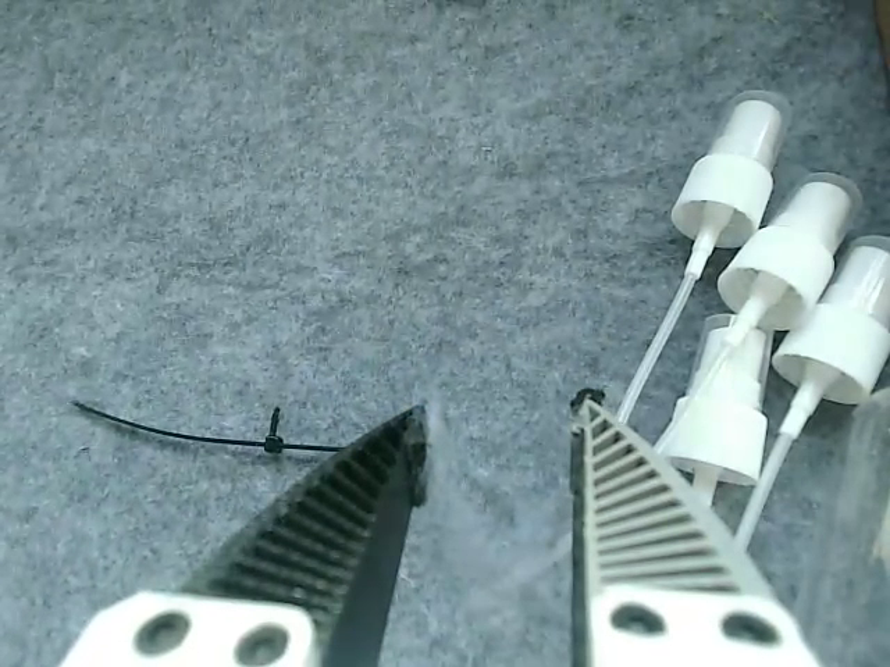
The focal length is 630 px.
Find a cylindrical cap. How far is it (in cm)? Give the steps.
Position in the image: (753, 131)
Opposite edges: (725, 118), (783, 135)
Span in the image = sqrt((783 - 725)**2 + (135 - 118)**2) = 60 px
True span ~ 1.7 cm
Depth = focal length * true span / span in the image = 630 * 1.7 / 60 = 17.9 cm
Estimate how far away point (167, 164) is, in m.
0.23
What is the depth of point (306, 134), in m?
0.22
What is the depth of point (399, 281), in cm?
20.2
